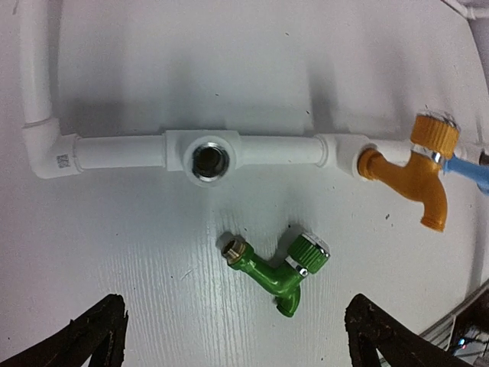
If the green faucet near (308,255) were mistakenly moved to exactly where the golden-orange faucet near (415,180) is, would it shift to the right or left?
Right
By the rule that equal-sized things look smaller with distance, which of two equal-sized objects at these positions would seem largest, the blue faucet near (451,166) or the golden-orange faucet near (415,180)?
The golden-orange faucet
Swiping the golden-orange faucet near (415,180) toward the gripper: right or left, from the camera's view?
Left
